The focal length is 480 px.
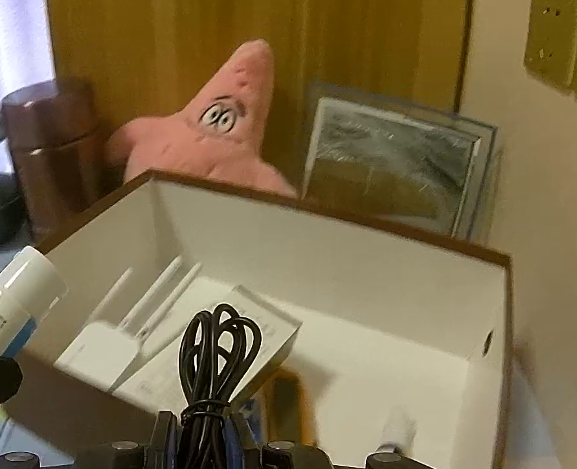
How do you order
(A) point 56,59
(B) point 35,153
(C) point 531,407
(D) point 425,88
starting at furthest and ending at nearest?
(D) point 425,88
(A) point 56,59
(B) point 35,153
(C) point 531,407

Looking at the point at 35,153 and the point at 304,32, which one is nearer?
the point at 35,153

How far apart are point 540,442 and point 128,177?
1.608ft

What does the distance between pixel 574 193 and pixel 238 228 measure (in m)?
0.309

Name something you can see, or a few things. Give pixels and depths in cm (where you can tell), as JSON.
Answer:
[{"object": "tube", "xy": [8, 308], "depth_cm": 16.6}, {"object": "coiled black cable", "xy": [215, 366]}]

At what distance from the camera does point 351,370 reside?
15.90 inches

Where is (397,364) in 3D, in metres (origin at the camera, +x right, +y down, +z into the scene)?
(0.100, 0.111, 0.413)

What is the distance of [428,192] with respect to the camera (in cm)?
51.7

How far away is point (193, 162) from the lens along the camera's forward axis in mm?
472

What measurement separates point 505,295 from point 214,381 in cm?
27.2

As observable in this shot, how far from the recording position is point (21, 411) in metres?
0.294

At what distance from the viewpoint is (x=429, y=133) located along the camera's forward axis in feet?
1.662

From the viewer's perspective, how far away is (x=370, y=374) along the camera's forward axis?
0.400 meters

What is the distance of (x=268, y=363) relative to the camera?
0.324 meters

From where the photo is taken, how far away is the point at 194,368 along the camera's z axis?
149mm

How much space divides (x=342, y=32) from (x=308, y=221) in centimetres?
26.1

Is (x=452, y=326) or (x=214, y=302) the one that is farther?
(x=214, y=302)

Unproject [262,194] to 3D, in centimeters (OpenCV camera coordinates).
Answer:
(-2.2, -3.5, 42.6)
